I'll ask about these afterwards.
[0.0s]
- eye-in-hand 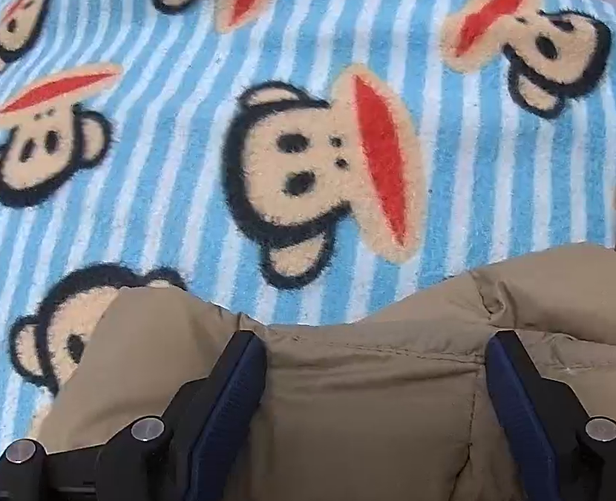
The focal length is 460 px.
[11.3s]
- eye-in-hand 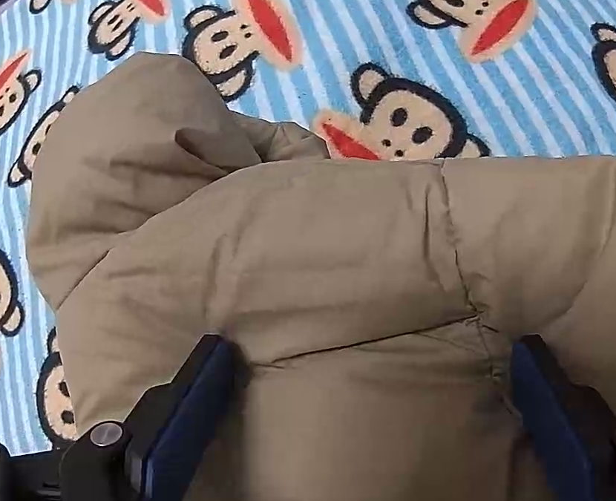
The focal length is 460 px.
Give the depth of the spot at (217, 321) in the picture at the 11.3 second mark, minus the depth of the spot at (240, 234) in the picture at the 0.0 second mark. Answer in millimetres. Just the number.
-33

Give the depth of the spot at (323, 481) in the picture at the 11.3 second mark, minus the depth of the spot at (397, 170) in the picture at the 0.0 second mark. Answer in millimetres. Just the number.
-53

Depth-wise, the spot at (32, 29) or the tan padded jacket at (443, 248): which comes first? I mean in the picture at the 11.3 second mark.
tan padded jacket at (443, 248)

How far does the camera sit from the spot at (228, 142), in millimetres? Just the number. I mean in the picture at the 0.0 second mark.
165

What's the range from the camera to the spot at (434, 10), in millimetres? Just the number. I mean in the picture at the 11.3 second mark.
240

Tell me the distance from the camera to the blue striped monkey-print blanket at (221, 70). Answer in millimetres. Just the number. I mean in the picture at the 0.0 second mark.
176

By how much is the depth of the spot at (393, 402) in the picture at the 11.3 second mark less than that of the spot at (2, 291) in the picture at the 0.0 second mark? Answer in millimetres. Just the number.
49

